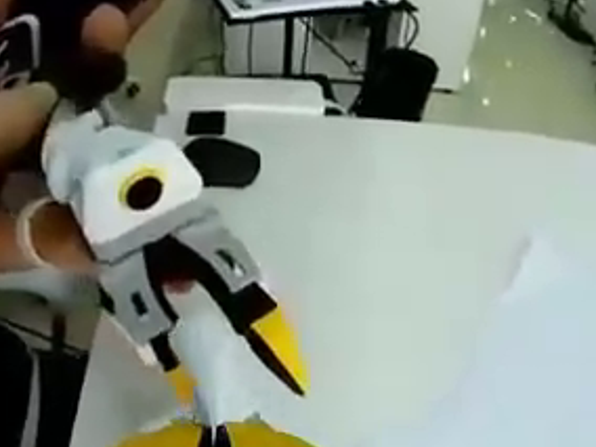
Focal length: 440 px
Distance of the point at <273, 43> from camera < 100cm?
nope
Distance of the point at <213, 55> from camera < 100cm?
nope
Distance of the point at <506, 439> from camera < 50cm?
yep
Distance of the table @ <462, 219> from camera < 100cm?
yep
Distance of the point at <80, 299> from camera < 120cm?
yep
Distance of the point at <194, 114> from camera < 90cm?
yep
